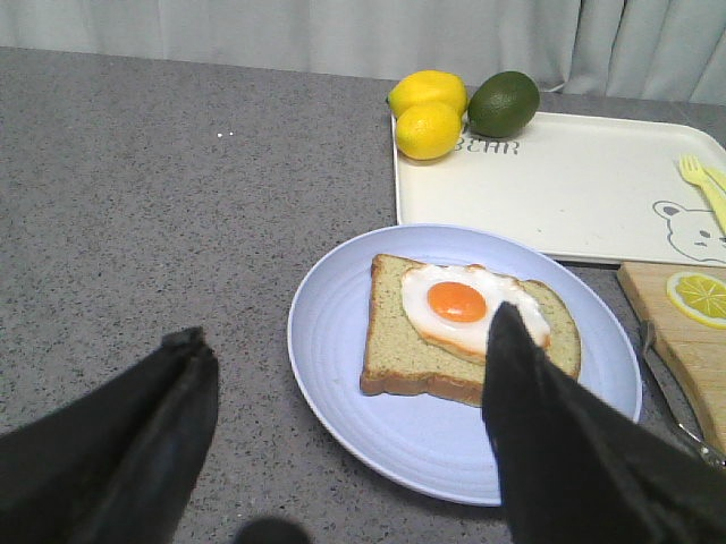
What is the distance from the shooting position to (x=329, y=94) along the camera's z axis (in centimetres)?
69.0

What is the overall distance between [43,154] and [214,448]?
1.202ft

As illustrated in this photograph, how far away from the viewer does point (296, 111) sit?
0.645 m

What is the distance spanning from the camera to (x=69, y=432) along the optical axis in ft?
0.233

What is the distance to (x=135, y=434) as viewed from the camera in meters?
0.078

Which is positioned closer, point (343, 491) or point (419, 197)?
point (343, 491)

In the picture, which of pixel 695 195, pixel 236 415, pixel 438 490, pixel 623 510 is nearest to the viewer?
pixel 623 510

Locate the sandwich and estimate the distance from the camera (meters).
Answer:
(454, 328), 0.361 meters

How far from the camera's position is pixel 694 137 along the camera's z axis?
0.663m

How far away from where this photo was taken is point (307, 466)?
0.318 meters

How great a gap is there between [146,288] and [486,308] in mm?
244

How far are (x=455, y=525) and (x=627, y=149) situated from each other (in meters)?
0.496

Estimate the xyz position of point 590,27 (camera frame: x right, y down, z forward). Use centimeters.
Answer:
(28.2, -27.3, 69.8)

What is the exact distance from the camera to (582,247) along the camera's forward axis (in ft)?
1.610

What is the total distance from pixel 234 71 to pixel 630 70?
1.701 ft

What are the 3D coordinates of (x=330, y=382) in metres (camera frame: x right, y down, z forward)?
(-0.021, 0.085, 0.349)

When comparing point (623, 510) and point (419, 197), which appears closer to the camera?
point (623, 510)

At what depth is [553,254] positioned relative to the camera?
475 mm
